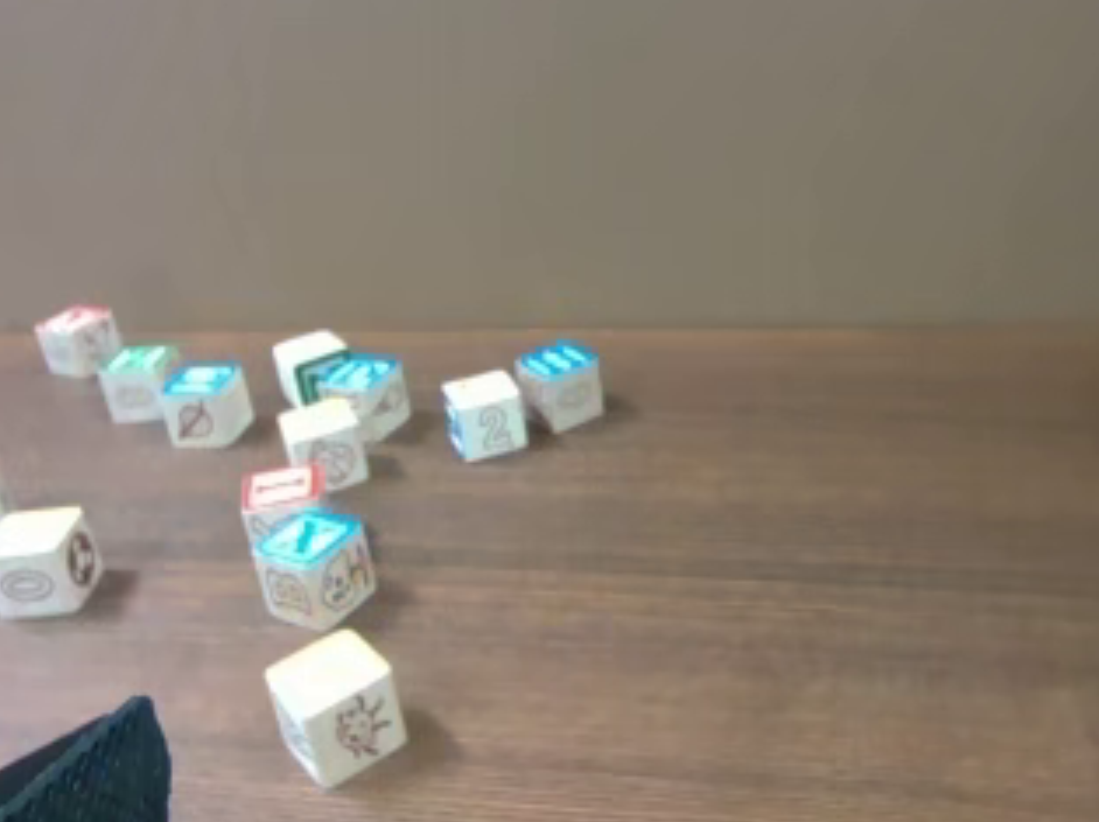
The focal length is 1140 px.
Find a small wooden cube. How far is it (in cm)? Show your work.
Position in the image: (36, 550)
Opposite edges: (23, 511), (57, 613)
Apparent span = √((57 − 23)² + (613 − 511)²) = 108 px
Actual span ≈ 4.3 cm
Depth = focal length × actual span ÷ apparent span = 1140 × 4.3 ÷ 108 = 45.4 cm
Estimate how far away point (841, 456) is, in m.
0.508
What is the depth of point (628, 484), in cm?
49.7
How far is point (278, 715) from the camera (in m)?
0.344
